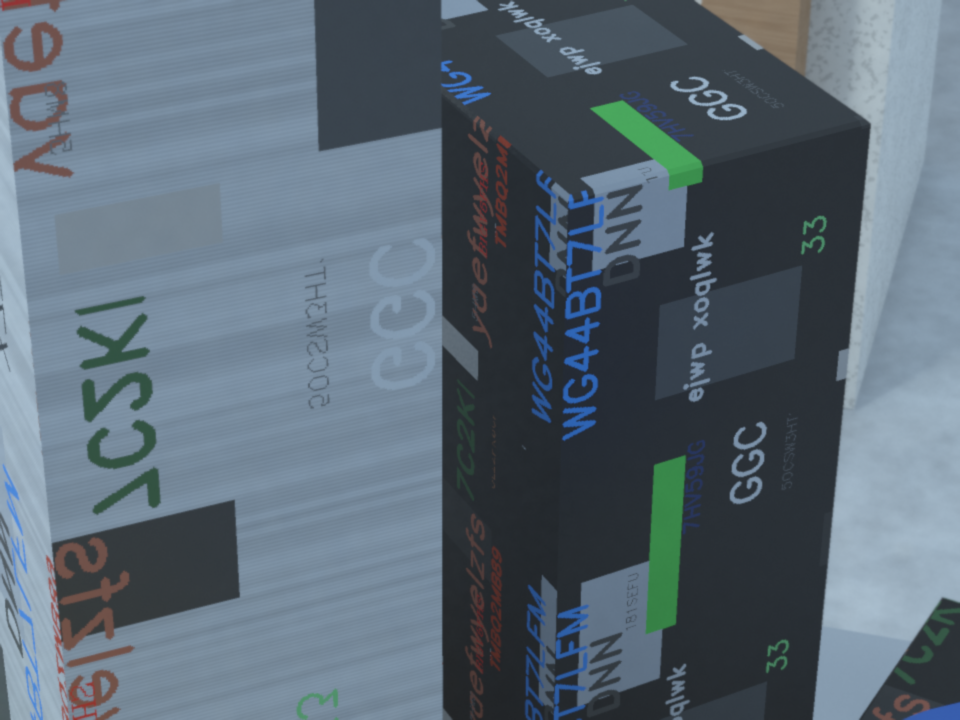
Input: how far away is the spot at [807, 63] from the camera in this shot
Output: 2265 millimeters.
Input: Depth estimate for the spot at [478, 229], please.
Output: 476 millimeters.
Input: Please tell me the depth of the spot at [698, 277] as seen from the camera.
Output: 464 millimeters.
Input: Give me the range from the camera to the spot at [781, 116].
Output: 467 millimeters.
Input: Give me the depth of the spot at [568, 641].
Output: 494 millimeters.
Input: Between the spot at [781, 116] and the spot at [568, 641], what's the distance?
Output: 108 millimeters.
Input: Camera distance of the spot at [684, 501]?
Output: 490 millimeters.
Input: Give the 3D distance separating the spot at [478, 229] and the spot at [605, 145].
Output: 33 millimeters.
